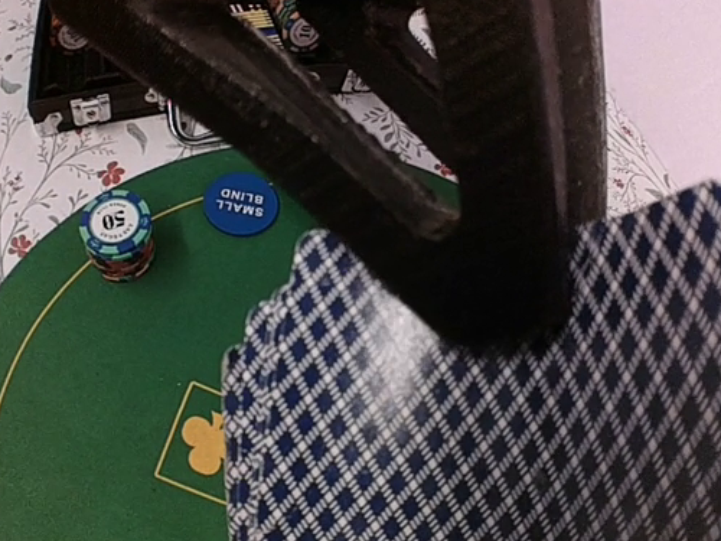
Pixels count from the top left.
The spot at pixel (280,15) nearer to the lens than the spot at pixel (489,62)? No.
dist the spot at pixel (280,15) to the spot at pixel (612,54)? 428 millimetres.
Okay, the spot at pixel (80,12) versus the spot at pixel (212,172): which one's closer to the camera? The spot at pixel (80,12).
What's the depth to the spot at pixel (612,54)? 530 millimetres.
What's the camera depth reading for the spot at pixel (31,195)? 269 millimetres.
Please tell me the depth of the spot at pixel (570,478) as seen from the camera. 47 millimetres.
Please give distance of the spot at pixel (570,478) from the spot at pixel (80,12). 83 millimetres.
